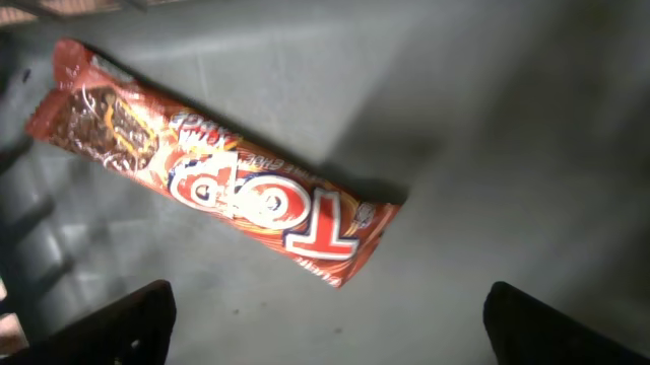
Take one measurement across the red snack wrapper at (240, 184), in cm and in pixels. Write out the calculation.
Physical size ≈ 17.1 cm
Opposite edges: (55, 89), (372, 251)
Size in pixels = sqrt((372 - 55)^2 + (251 - 89)^2) = 356 px
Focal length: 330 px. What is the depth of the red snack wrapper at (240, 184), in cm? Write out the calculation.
Depth = focal length * physical size / size in pixels = 330 * 17.1 / 356 = 15.9 cm
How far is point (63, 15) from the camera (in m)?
0.153
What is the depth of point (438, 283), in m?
0.179
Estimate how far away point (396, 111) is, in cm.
16.0
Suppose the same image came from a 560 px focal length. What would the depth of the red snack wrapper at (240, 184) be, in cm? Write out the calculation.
Depth = focal length * physical size / size in pixels = 560 * 17.1 / 356 = 26.9 cm
